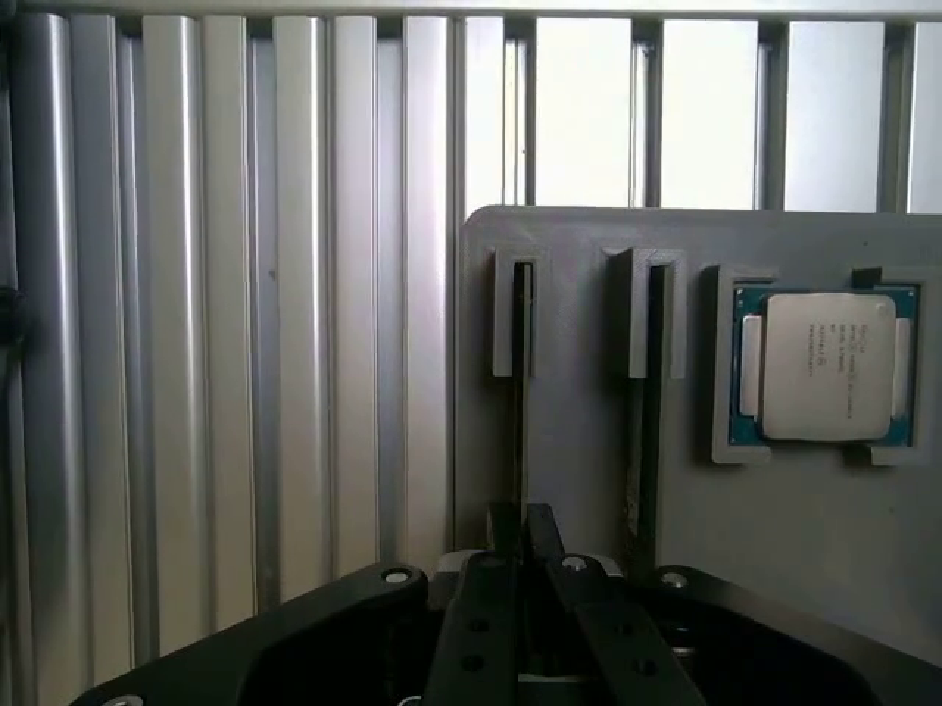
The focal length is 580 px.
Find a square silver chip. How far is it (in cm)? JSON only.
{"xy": [829, 339], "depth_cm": 16.1}
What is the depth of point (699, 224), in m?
0.174
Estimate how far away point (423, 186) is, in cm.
18.2
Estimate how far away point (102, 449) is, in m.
0.184
